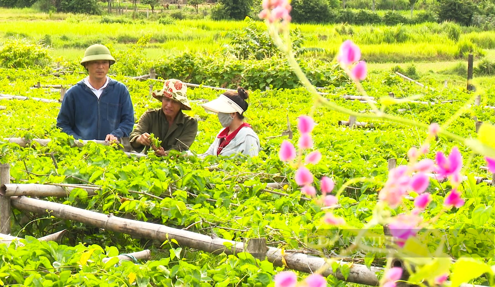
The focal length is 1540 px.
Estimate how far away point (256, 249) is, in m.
9.73
